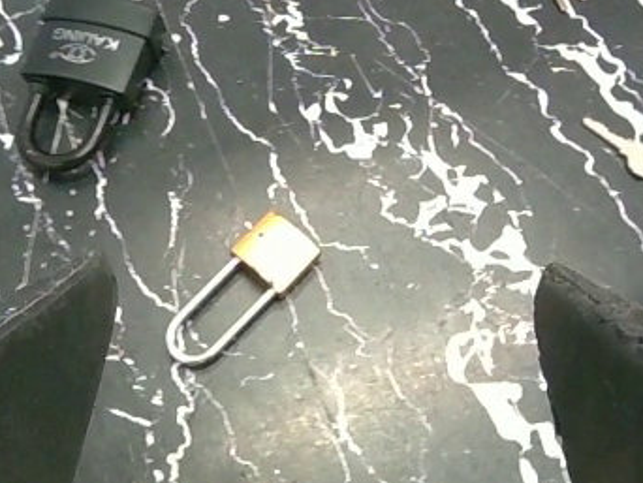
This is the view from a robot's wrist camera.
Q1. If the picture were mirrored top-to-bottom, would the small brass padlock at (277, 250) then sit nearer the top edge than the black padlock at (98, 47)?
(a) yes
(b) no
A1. a

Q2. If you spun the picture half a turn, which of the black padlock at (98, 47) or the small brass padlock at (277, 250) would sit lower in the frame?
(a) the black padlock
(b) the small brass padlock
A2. a

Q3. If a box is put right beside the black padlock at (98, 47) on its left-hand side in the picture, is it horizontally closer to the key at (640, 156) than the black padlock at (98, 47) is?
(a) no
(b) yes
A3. a

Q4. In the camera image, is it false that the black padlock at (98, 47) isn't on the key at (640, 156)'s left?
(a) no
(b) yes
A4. b

